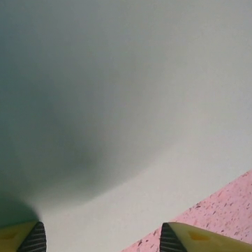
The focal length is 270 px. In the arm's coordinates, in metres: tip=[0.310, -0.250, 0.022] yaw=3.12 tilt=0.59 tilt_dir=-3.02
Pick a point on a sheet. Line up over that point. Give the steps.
Sheet: pixel (118, 86)
Going straight down, the gripper lands at: (84, 216)
Gap right in the image ≈ 0.013 m
Gap up in the image ≈ 0.048 m
Image right, in the arm's axes = (cos(yaw), sin(yaw)) = (cos(3.12), sin(3.12)) = (-1.000, 0.022)
Image up, in the arm's axes = (-sin(yaw), cos(yaw)) = (-0.022, -1.000)
Move = gap right × image right + gap up × image up = 0.013 × (-1.000, 0.022) + 0.048 × (-0.022, -1.000) = (-0.014, -0.048) m
Target = tip + move = (0.310, -0.250) + (-0.014, -0.048) = (0.296, -0.298) m
Distance to move = √((-0.014)² + (-0.048)²) = 0.050 m
Lined up before the move (within 0.02 m)? 0.050 ≥ 0.02, so no
